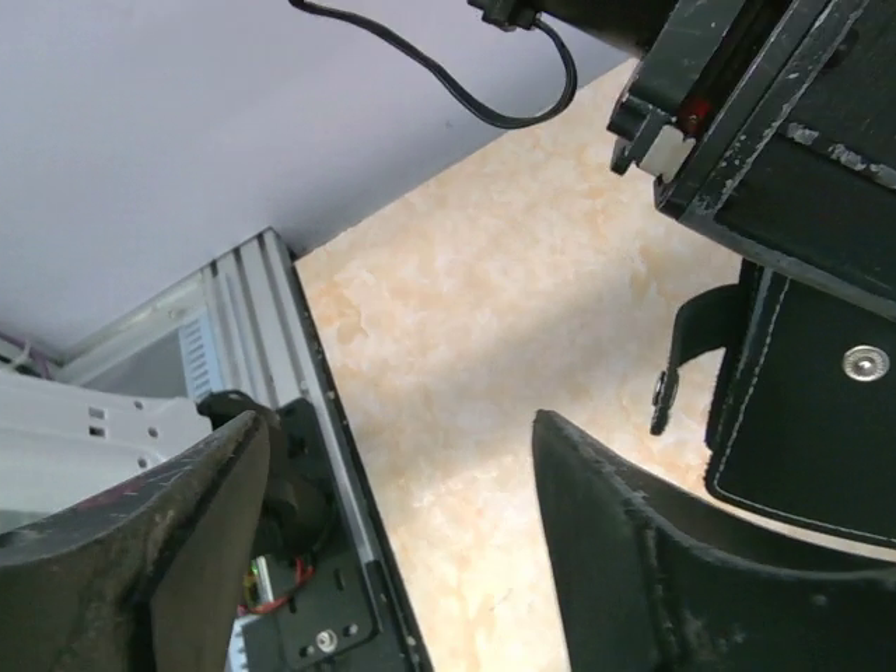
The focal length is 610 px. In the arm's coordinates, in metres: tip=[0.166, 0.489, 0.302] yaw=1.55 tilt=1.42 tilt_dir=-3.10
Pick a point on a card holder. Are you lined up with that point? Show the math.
Card holder: at (858, 420)
Spot straight below the gripper: (570, 593)
Gap right in the image ≈ 0.106 m
Gap up in the image ≈ 0.000 m
Image right, in the arm's axes = (cos(yaw), sin(yaw)) = (cos(1.55), sin(1.55)) = (0.021, 1.000)
Image up, in the arm's axes = (-sin(yaw), cos(yaw)) = (-1.000, 0.021)
Move = gap right × image right + gap up × image up = 0.106 × (0.021, 1.000) + 0.000 × (-1.000, 0.021) = (0.002, 0.106) m
Target = tip + move = (0.166, 0.489) + (0.002, 0.106) = (0.168, 0.595) m
Length of the move = √(0.002² + 0.106²) = 0.106 m
Lined up (within 0.02 m)? 0.106 ≥ 0.02, so no
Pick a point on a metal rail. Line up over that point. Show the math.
Metal rail: at (312, 378)
Spot straight below the gripper: (570, 593)
Gap right in the image ≈ -0.198 m
Gap up in the image ≈ 0.185 m
Image right, in the arm's axes = (cos(yaw), sin(yaw)) = (cos(1.55), sin(1.55)) = (0.021, 1.000)
Image up, in the arm's axes = (-sin(yaw), cos(yaw)) = (-1.000, 0.021)
Move = gap right × image right + gap up × image up = -0.198 × (0.021, 1.000) + 0.185 × (-1.000, 0.021) = (-0.189, -0.194) m
Target = tip + move = (0.166, 0.489) + (-0.189, -0.194) = (-0.023, 0.295) m
Length of the move = √((-0.189)² + (-0.194)²) = 0.271 m
Lined up to begin with (within 0.02 m)? 0.271 ≥ 0.02, so no
